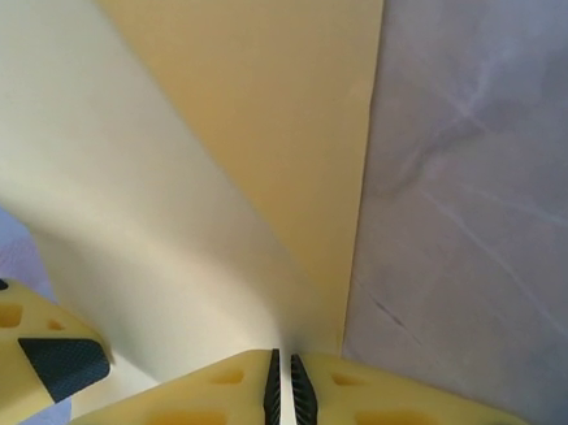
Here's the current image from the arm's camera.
- How far away does the spot at pixel [261, 307] sit from the point where this was shot?
[a] 94 mm
[b] 138 mm
[c] 202 mm
- [a] 94 mm
- How far is the spot at pixel [157, 313] located from the spot at pixel [18, 373]?
[a] 55 mm
[b] 38 mm
- [a] 55 mm
- Let me know whether the spot at pixel [189, 146] is farther from the camera than 200 mm.
[a] No
[b] Yes
- [a] No
- How far back from the lens is the spot at pixel [363, 334]?
[a] 175 mm
[b] 80 mm
- [b] 80 mm
- distance from camera to the spot at pixel [18, 373]?
[a] 146 mm
[b] 71 mm
- [a] 146 mm
- Find the depth of the spot at pixel [135, 315].
[a] 244 mm
[b] 132 mm
- [b] 132 mm
